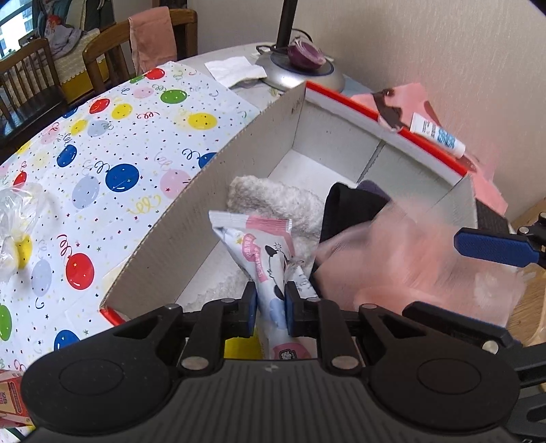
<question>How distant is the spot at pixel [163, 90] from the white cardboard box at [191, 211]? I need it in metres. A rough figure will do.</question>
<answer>0.33</answer>
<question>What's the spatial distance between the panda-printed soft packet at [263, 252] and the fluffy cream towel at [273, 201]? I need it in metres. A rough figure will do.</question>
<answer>0.08</answer>
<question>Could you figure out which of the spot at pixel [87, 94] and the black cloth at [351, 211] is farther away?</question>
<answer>spot at pixel [87, 94]</answer>
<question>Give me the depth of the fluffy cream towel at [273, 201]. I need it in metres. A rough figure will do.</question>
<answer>0.22</answer>
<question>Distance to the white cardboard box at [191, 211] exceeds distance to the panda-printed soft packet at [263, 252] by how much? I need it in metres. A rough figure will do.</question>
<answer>0.03</answer>
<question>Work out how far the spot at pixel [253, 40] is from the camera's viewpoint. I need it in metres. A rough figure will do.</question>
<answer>0.62</answer>
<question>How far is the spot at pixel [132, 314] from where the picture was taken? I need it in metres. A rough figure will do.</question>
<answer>0.14</answer>
